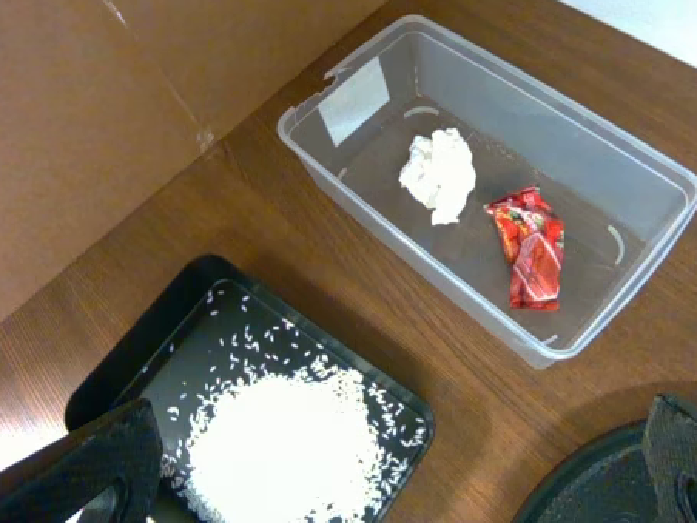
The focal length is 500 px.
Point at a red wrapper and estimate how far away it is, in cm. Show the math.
Location: (526, 222)
Edge pixels: (518, 191), (548, 309)
Span in the image = √((548 − 518)² + (309 − 191)²) = 122 px
Physical span ≈ 11.1 cm
Depth = focal length × physical span / span in the image = 500 × 11.1 / 122 = 45.5 cm
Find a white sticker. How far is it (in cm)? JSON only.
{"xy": [360, 97], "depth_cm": 50.7}
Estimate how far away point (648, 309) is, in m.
0.433
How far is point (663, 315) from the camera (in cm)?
43.0
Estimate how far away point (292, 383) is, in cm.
43.2
